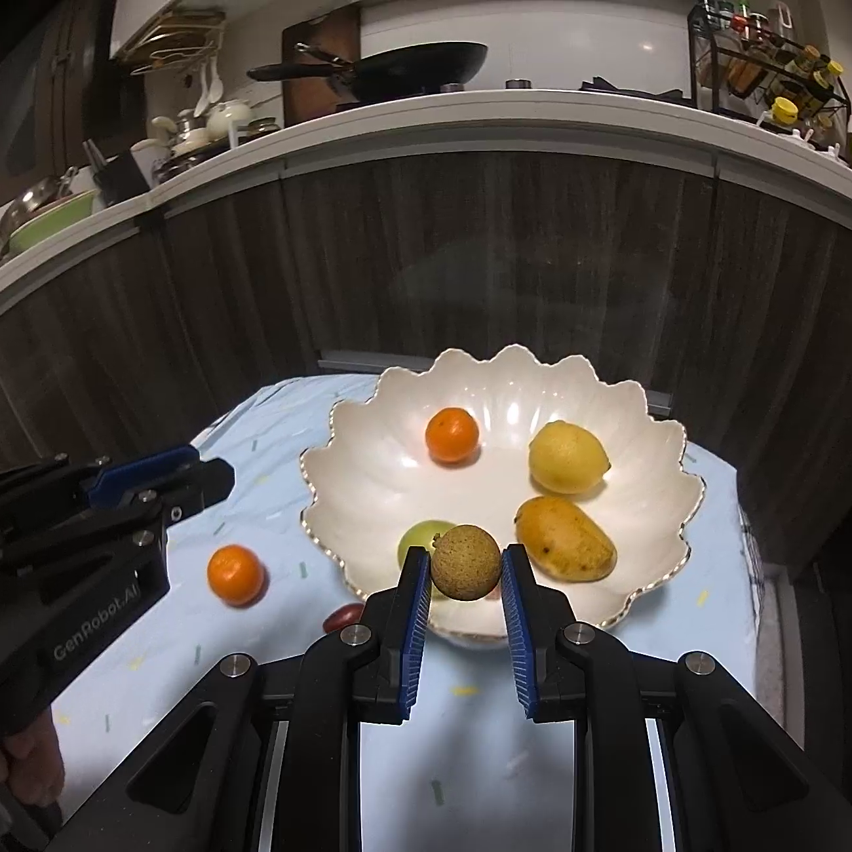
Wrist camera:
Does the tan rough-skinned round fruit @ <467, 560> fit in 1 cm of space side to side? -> No.
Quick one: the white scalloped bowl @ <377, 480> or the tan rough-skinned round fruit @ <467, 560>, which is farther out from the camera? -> Farther: the white scalloped bowl
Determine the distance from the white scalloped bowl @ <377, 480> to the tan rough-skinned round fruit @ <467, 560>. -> Roughly 22.9 cm.
